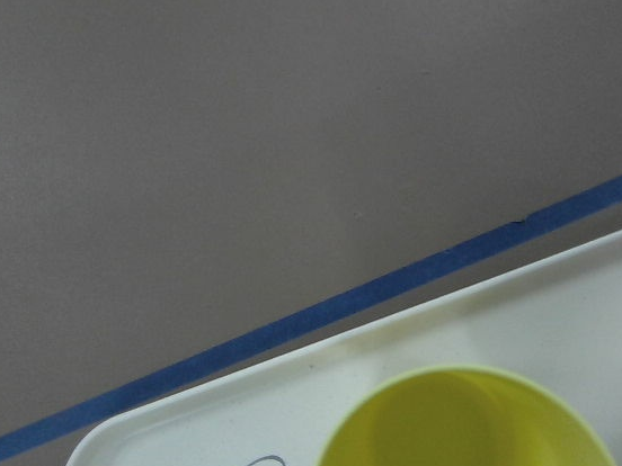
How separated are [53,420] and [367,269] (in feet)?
0.491

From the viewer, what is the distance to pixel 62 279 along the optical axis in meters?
0.237

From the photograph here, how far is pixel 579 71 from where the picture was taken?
22.1cm

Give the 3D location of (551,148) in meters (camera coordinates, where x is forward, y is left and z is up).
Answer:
(0.218, -0.101, 0.036)

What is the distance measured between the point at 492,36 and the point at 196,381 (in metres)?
0.197

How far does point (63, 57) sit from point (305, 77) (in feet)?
0.389

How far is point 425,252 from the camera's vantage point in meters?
0.218

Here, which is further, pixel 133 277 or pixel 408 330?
pixel 133 277

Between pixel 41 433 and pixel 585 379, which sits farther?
pixel 41 433

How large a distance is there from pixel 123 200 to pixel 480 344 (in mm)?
167

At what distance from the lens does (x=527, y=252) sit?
213mm

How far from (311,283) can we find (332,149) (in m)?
0.060

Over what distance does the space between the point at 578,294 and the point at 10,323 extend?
0.243 meters

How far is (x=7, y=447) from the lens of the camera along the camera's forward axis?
0.750ft

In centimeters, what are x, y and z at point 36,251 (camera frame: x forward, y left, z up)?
(24.1, 12.4, -0.8)

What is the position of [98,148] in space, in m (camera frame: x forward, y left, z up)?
(0.245, 0.098, 0.039)

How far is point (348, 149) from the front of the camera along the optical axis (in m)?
0.230

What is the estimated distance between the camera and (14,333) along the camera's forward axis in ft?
0.776

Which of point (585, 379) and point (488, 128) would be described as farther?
point (488, 128)

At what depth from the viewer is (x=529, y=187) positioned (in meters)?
0.216

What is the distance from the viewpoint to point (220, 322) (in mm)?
225
